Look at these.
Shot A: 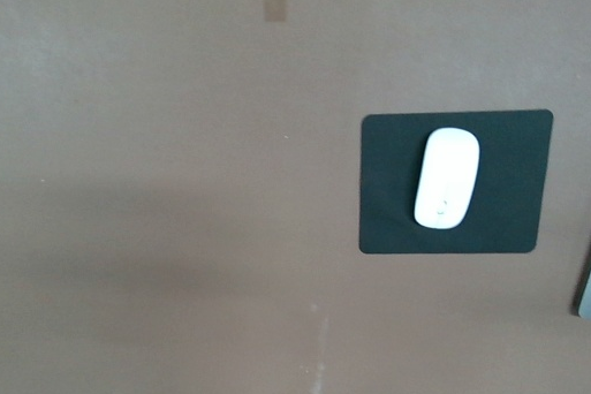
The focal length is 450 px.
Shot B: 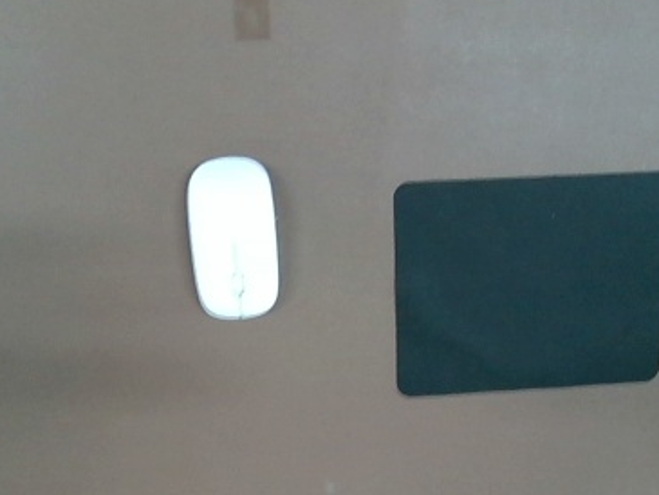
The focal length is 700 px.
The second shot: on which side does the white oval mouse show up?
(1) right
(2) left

2

